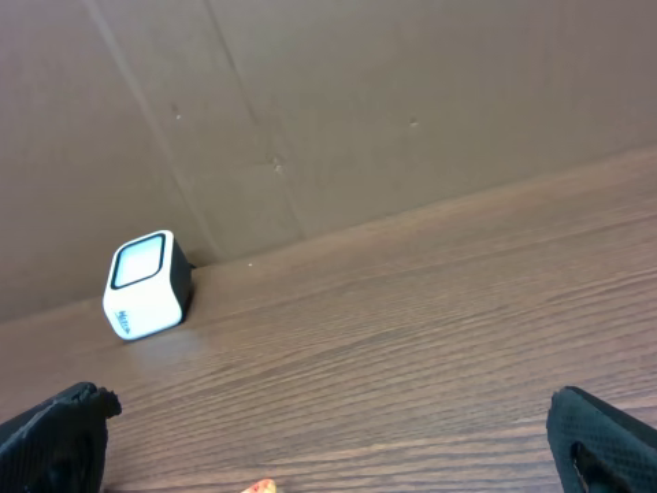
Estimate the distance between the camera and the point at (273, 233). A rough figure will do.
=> ~66 centimetres
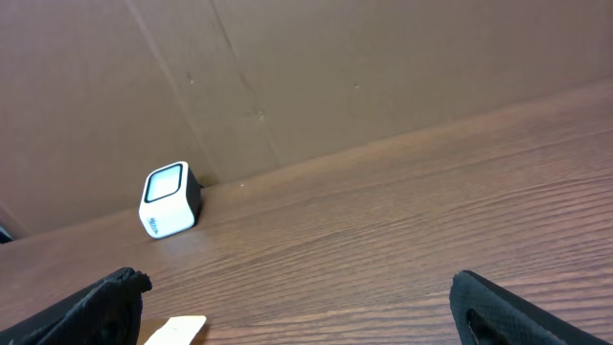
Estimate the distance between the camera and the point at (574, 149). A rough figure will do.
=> ~40 centimetres
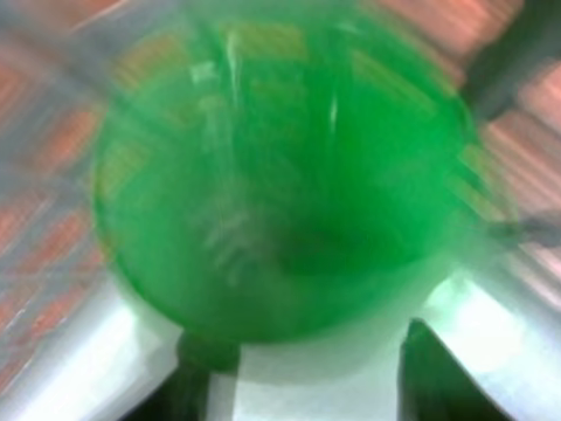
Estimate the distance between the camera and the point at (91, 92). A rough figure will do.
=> ~21 centimetres
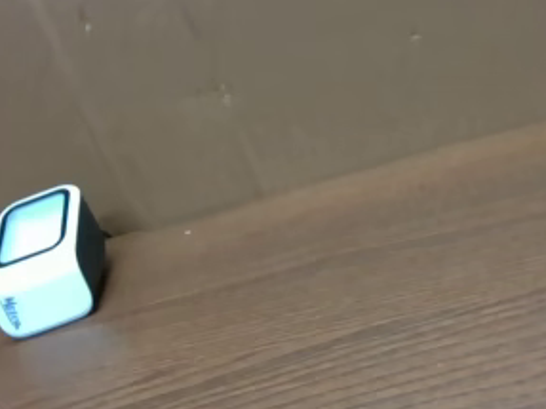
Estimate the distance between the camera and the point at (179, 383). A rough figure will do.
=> ~43 centimetres
